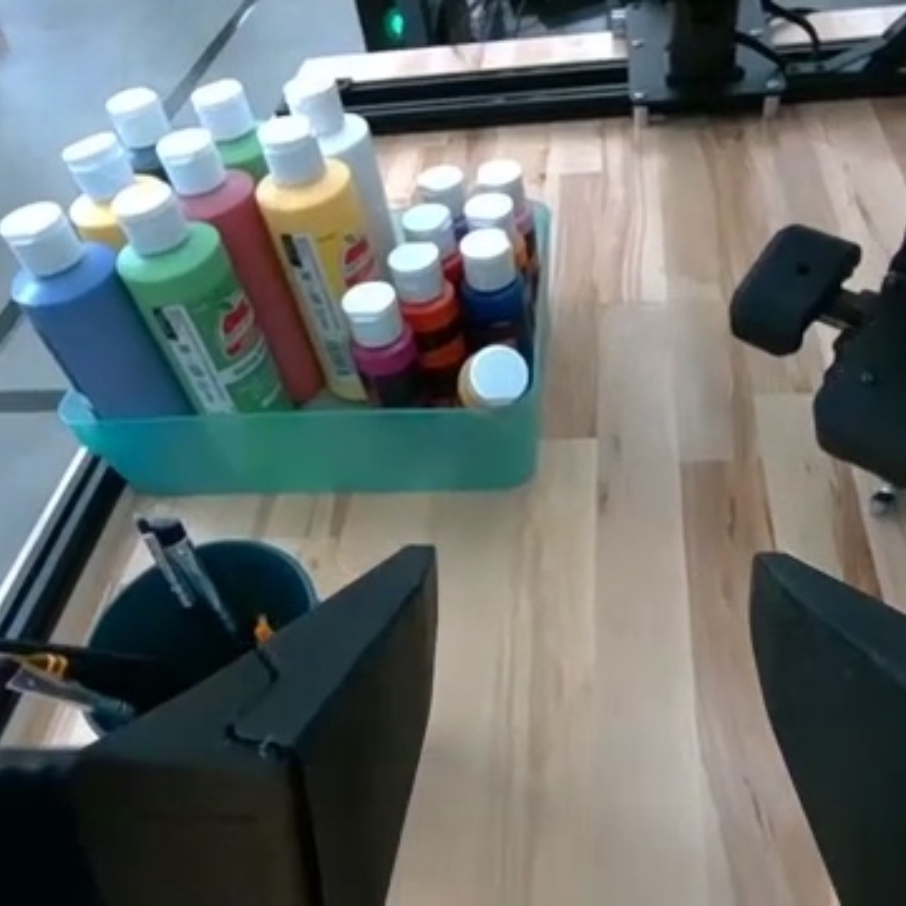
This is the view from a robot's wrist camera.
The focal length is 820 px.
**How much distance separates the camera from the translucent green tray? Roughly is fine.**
The depth of the translucent green tray is 17 inches.

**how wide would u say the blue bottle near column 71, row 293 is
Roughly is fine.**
The real-world width of the blue bottle near column 71, row 293 is close to 2 inches.

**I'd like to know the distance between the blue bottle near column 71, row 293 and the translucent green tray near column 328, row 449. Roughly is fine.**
The vector from the blue bottle near column 71, row 293 to the translucent green tray near column 328, row 449 has a length of 5 inches.

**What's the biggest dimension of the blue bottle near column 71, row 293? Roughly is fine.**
Along its longest axis, the blue bottle near column 71, row 293 measures 4 inches.

